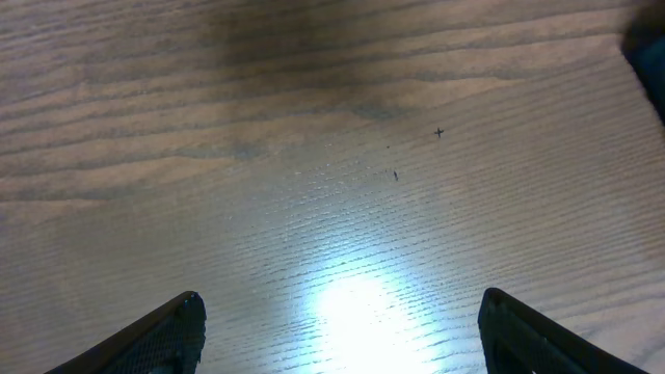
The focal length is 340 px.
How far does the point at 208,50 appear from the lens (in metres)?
0.20

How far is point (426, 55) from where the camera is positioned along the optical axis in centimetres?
20.6

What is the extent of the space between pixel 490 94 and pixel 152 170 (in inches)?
8.45

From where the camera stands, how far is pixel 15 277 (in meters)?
0.21

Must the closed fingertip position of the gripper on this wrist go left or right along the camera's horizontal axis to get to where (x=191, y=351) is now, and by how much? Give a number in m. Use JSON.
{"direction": "left", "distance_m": 0.037}

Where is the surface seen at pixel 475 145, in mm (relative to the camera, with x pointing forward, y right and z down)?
(214, 89, -26)

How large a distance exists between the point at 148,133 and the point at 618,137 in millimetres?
299

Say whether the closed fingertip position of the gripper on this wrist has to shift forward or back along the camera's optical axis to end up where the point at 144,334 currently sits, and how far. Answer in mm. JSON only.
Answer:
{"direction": "back", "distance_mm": 27}

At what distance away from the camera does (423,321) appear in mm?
225

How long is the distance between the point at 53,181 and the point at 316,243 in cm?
16.4

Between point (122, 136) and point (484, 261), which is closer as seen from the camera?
point (122, 136)

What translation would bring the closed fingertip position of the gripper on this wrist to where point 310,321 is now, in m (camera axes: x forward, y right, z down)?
(0.125, -0.016, 0.054)

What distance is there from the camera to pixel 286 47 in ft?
0.66

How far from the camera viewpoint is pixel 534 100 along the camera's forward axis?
0.699 feet

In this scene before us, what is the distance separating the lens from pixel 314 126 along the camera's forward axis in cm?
20.7

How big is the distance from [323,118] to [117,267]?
15.9cm

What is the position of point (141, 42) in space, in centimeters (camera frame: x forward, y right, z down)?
(19.6, -11.3, -8.5)

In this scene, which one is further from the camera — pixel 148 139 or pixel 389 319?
pixel 389 319

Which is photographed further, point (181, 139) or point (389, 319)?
point (389, 319)

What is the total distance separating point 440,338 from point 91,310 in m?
0.23

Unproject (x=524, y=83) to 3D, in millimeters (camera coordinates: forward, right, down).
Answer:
(211, 119, -66)

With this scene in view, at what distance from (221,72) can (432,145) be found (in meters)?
0.14

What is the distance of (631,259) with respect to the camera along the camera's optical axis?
0.753 feet

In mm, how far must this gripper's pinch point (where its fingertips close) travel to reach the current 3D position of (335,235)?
120

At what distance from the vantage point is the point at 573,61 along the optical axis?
0.21 meters
